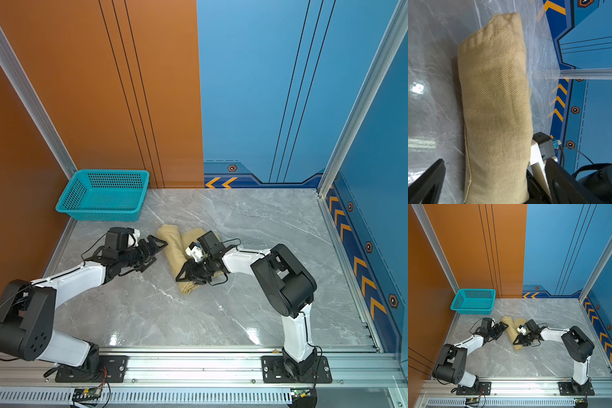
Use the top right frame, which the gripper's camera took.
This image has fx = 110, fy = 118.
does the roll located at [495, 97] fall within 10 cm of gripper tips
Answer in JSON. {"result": true}
